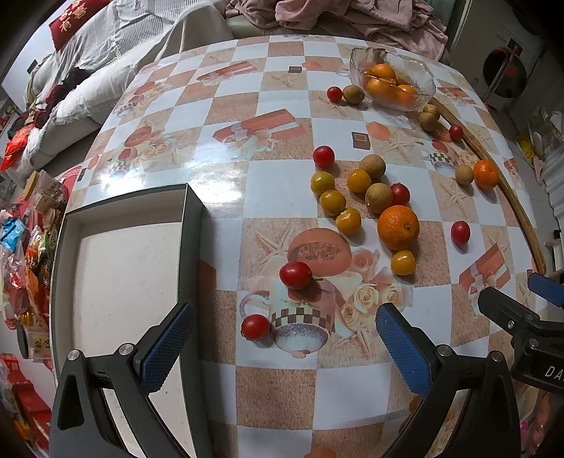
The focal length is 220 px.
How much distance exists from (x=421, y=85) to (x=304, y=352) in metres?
0.378

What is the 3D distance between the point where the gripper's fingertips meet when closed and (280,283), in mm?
43

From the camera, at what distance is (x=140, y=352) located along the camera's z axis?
62 millimetres

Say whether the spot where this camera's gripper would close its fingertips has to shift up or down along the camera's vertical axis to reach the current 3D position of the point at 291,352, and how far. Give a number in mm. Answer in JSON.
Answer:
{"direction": "down", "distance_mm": 54}

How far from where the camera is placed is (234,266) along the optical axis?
18.0 centimetres

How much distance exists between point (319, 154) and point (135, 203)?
0.625ft

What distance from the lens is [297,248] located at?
18.1 centimetres

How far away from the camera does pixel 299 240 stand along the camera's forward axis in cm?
18.3

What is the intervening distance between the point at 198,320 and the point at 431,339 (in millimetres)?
208

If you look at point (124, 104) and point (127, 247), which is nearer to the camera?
point (127, 247)

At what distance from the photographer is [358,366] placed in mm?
149

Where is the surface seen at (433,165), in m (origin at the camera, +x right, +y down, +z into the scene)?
(0.175, -0.089, 0.200)

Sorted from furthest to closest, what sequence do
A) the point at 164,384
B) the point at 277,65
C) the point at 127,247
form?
1. the point at 277,65
2. the point at 127,247
3. the point at 164,384

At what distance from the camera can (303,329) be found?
0.531 ft

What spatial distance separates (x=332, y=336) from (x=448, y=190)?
202mm

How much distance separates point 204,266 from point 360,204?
15.1 centimetres

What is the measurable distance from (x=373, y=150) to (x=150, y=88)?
0.418 meters

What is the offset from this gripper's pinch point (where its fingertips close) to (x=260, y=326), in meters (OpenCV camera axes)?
(-0.017, 0.028, 0.021)

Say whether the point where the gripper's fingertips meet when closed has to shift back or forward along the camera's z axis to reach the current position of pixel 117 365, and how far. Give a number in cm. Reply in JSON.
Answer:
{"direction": "back", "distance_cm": 7.8}

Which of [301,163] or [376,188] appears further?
[301,163]

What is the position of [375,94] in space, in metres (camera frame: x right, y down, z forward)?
(0.114, -0.183, 0.209)

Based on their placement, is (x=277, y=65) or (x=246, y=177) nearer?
(x=246, y=177)

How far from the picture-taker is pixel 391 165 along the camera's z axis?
20.1 centimetres

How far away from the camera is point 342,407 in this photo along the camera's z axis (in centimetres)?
13.8

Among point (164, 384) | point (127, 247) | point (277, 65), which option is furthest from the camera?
point (277, 65)

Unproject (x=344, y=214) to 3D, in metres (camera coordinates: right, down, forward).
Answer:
(0.049, -0.021, 0.169)

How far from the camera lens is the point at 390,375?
0.144m
